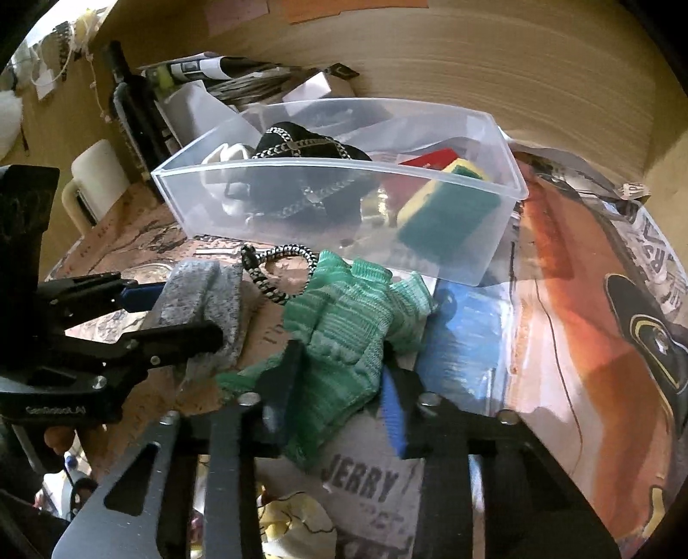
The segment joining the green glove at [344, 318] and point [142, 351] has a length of 91mm.
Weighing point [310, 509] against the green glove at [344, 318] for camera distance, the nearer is point [310, 509].
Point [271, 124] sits 272mm from the camera.
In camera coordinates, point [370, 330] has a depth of 105mm.
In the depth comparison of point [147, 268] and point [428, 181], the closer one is point [428, 181].
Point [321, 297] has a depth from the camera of 113mm.
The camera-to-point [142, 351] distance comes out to 91mm.
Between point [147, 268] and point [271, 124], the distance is 216mm.
